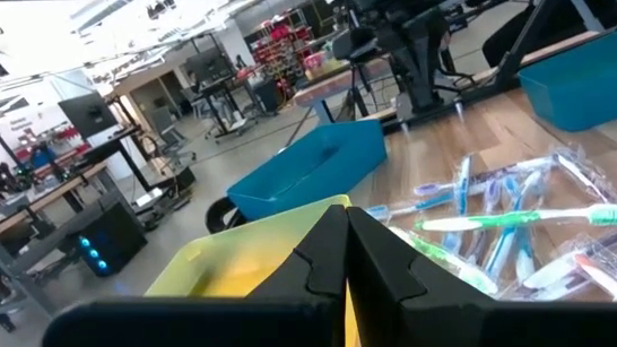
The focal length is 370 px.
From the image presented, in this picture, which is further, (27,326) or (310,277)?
(27,326)

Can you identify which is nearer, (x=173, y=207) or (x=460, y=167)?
(x=460, y=167)

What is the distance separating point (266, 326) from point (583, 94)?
550mm

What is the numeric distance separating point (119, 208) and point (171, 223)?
0.572 m

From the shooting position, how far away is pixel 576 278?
268 millimetres

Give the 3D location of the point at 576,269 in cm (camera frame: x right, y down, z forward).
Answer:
(20.3, 7.3, 27.1)

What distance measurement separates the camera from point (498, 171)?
0.468m

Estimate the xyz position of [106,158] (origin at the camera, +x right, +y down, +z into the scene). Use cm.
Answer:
(-217.5, -16.1, 396.6)

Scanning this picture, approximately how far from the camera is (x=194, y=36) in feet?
17.308

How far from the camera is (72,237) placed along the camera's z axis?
10.690 feet

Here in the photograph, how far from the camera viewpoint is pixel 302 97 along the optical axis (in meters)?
1.932

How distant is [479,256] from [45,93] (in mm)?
5345

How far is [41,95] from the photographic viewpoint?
436.6cm

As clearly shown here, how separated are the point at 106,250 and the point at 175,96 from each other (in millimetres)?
2803

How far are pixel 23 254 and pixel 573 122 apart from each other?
3.777 meters

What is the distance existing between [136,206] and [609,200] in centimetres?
470.5

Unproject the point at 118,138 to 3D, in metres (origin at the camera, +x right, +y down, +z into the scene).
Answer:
(-2.132, -0.395, 4.113)

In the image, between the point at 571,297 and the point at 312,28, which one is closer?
the point at 571,297

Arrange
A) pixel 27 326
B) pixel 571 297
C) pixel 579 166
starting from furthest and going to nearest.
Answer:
pixel 27 326 → pixel 579 166 → pixel 571 297

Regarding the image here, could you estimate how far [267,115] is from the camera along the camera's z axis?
20.114ft

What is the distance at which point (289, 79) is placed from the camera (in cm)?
568.0

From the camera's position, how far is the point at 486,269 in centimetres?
32.5

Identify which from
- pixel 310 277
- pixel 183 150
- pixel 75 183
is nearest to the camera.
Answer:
pixel 310 277
